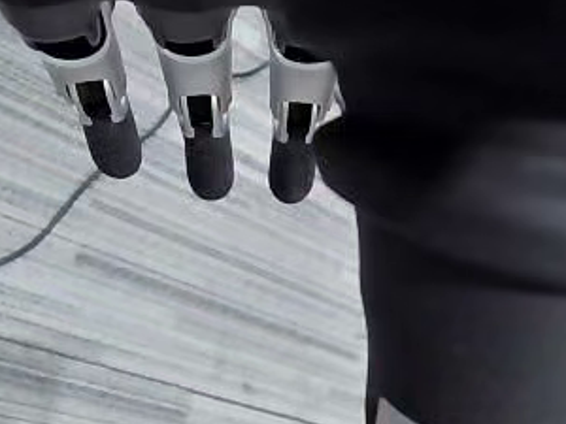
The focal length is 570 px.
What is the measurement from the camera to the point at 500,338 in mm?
58

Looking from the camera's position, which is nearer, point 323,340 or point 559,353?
point 559,353

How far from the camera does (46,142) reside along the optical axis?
64.9 centimetres

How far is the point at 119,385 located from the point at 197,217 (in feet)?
0.728

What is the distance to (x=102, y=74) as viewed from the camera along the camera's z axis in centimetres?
14.4

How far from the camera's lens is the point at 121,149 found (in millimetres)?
173

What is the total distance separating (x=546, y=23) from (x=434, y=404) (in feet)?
0.134

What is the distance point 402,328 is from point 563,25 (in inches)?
1.33

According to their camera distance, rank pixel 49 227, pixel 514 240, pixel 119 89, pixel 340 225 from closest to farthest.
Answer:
pixel 514 240
pixel 119 89
pixel 49 227
pixel 340 225

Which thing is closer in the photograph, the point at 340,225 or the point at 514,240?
the point at 514,240

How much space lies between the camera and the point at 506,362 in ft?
0.193

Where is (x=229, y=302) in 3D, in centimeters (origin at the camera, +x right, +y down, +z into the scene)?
(-6.7, 11.5, 71.1)

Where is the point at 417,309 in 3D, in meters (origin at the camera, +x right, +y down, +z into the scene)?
(0.014, 0.011, 0.060)

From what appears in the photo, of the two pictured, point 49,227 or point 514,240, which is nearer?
point 514,240

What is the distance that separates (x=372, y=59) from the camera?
0.207 ft

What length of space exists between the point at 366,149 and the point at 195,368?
637 mm

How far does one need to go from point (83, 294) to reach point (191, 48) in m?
0.531

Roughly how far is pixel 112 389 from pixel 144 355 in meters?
0.050

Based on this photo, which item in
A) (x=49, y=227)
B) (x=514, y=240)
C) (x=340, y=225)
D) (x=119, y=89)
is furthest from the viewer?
(x=340, y=225)

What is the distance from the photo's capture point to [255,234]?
763 millimetres

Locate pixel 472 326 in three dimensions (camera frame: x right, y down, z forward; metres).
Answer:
(0.020, 0.012, 0.058)

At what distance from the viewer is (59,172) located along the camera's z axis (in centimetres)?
64.7

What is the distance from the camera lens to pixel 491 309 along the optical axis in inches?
2.26
